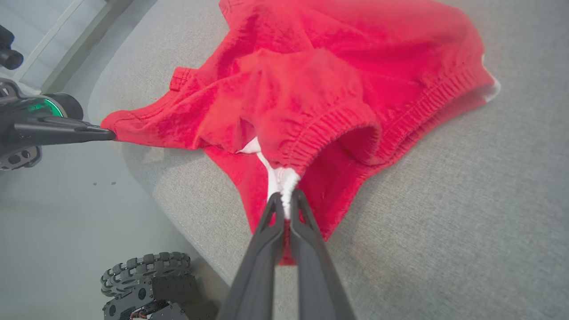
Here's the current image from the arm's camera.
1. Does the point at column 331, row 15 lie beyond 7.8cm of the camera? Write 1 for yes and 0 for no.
1
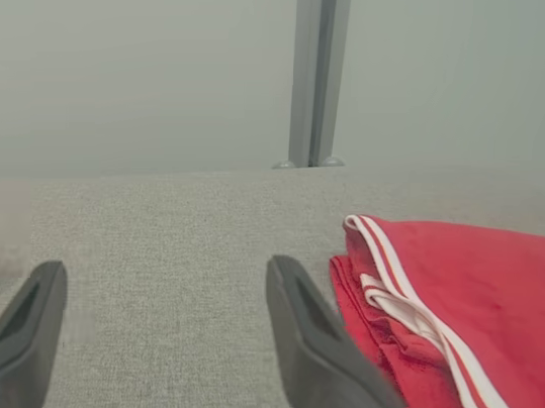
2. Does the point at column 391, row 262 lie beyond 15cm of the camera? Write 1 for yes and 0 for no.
1
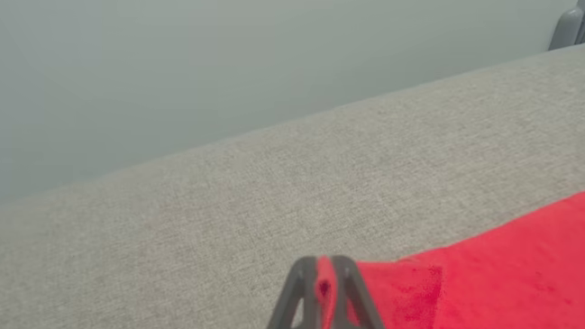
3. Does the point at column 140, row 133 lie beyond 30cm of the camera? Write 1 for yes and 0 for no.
1
